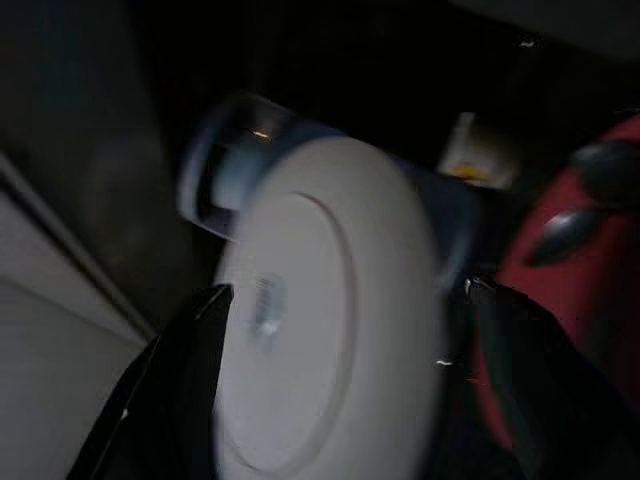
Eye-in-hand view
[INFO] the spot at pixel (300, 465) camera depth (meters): 0.182
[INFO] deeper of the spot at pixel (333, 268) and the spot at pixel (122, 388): spot at pixel (333, 268)
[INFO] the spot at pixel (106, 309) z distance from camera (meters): 1.041
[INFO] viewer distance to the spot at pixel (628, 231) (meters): 0.214
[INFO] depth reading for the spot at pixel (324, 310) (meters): 0.200
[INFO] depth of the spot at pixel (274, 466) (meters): 0.199
